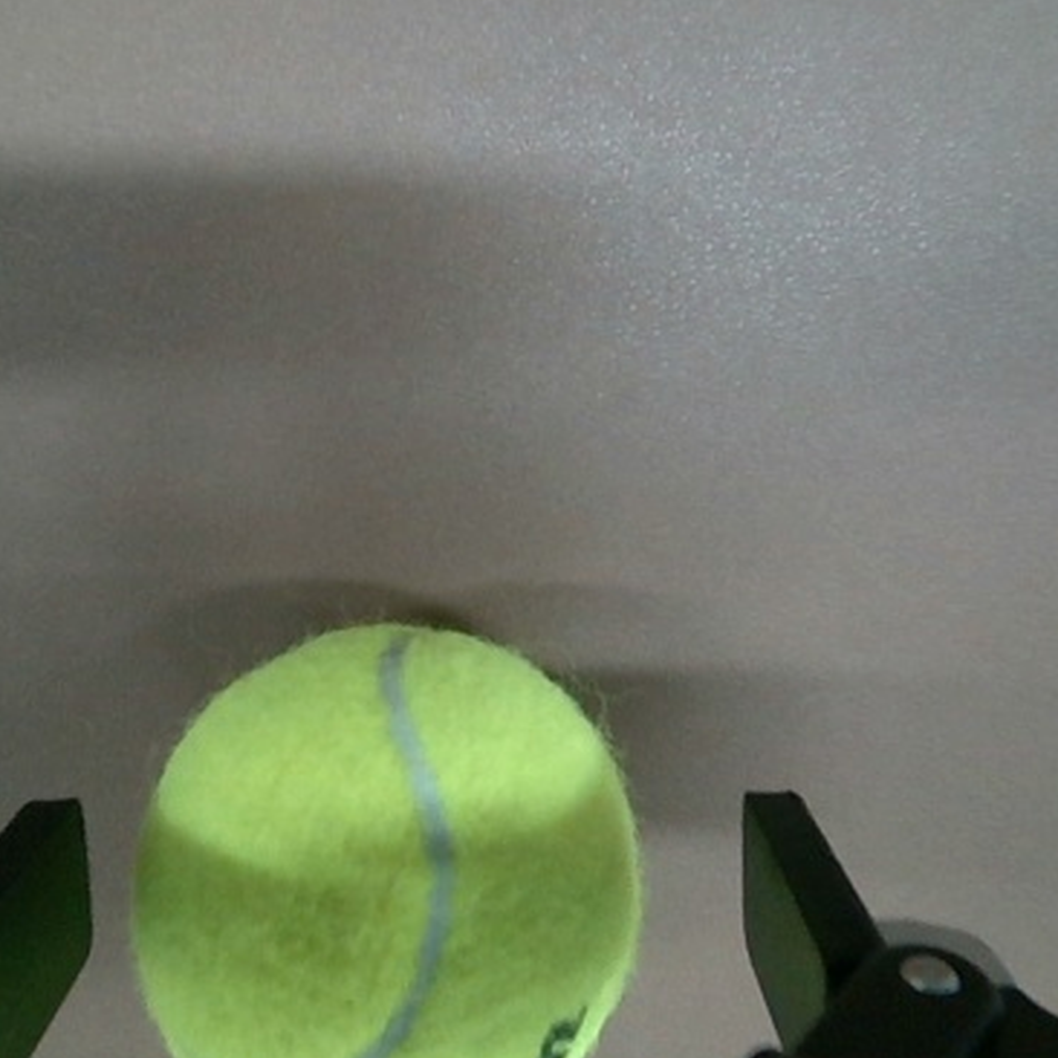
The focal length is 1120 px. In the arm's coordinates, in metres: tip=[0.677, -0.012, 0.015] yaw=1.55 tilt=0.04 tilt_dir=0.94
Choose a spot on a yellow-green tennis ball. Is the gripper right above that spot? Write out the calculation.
Yellow-green tennis ball: pixel (391, 868)
Going straight down, the gripper lands at: (416, 816)
Gap right in the picture ≈ -0.002 m
Gap up in the picture ≈ 0.010 m (measured in the arm's xy plane; from this camera angle, the point appears below the landing spot)
Picture right, in the arm's axes = (cos(yaw), sin(yaw)) = (cos(1.55), sin(1.55)) = (0.021, 1.000)
Picture up, in the arm's axes = (-sin(yaw), cos(yaw)) = (-1.000, 0.021)
Move = gap right × picture right + gap up × picture up = -0.002 × (0.021, 1.000) + 0.010 × (-1.000, 0.021) = (-0.010, -0.002) m
Goal = tip + move = (0.677, -0.012) + (-0.010, -0.002) = (0.667, -0.014) m
Distance to move = √((-0.010)² + (-0.002)²) = 0.010 m
Lined up (within 0.02 m)? 0.010 < 0.02, so yes
